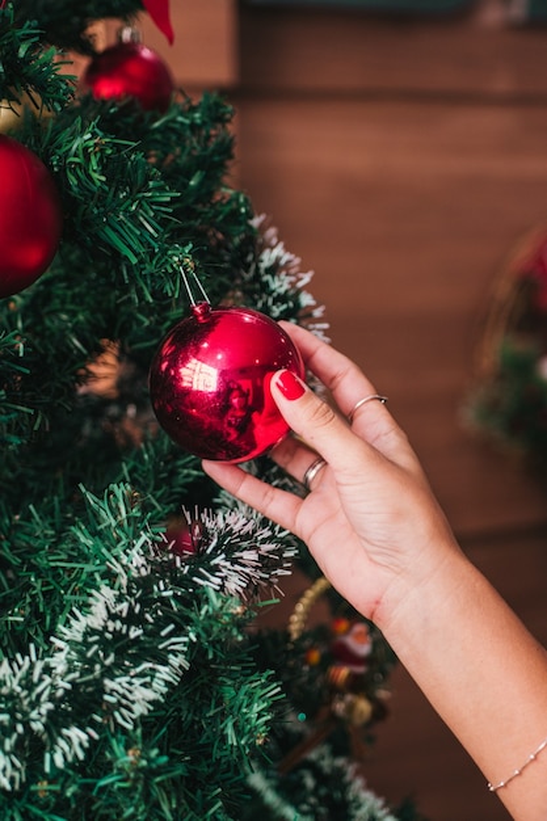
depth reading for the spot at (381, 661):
74.0 cm
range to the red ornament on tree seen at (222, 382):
52.6 cm
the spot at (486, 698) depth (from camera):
59.0 cm
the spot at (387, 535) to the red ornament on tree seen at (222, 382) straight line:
12.9 cm
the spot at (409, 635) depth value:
60.3 cm
